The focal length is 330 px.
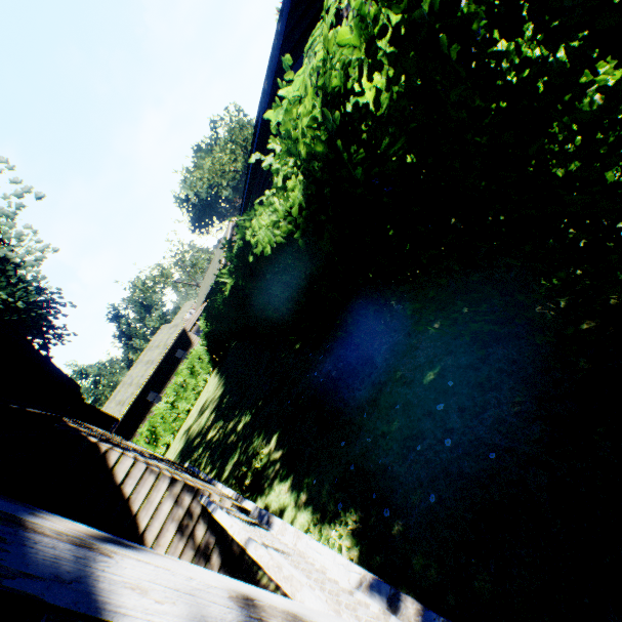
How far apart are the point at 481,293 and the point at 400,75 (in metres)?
1.86

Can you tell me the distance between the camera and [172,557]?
147 cm

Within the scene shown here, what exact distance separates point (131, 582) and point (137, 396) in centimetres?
3652

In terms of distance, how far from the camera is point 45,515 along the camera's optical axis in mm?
1300

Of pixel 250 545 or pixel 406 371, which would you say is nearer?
pixel 250 545

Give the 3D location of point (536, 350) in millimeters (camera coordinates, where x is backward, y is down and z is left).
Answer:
(-3074, 382, -2148)

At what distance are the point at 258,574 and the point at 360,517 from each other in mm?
2210

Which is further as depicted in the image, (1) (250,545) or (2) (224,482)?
(2) (224,482)

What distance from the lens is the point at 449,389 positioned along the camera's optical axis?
12.3 ft

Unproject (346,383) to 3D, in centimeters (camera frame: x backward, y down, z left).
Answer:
(-586, 131, -65)

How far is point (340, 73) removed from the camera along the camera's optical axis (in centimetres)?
192

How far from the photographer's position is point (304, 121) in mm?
2098

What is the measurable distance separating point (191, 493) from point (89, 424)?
8.42m

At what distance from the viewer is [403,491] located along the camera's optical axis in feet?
11.6

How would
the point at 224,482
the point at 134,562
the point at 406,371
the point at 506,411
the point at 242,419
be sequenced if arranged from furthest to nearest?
the point at 242,419 > the point at 224,482 > the point at 406,371 > the point at 506,411 > the point at 134,562

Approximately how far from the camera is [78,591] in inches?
46.9

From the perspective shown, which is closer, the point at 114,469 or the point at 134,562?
the point at 134,562

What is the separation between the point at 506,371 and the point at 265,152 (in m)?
13.1

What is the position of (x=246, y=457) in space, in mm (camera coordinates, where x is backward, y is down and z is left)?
(-8517, 3794, 1658)

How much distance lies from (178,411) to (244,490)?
1990 cm

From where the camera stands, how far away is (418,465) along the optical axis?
354 centimetres

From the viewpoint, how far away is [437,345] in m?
4.38

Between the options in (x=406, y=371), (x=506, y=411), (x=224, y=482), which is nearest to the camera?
(x=506, y=411)
